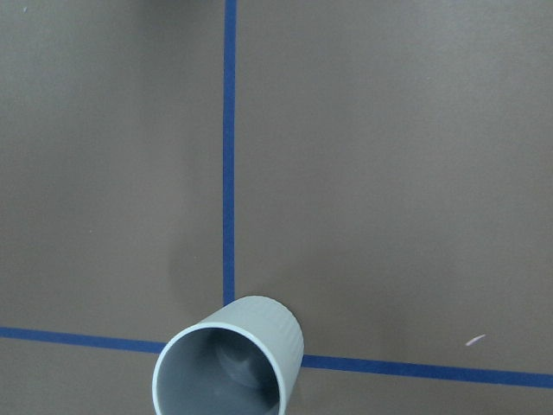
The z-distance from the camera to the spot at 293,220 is 321 mm.
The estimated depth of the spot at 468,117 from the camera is 295 mm.
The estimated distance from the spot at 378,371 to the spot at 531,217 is 159 mm.
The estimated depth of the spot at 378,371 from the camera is 305 mm.
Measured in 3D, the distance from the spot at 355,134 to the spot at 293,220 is 84 mm.
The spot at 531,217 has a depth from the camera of 285 mm.
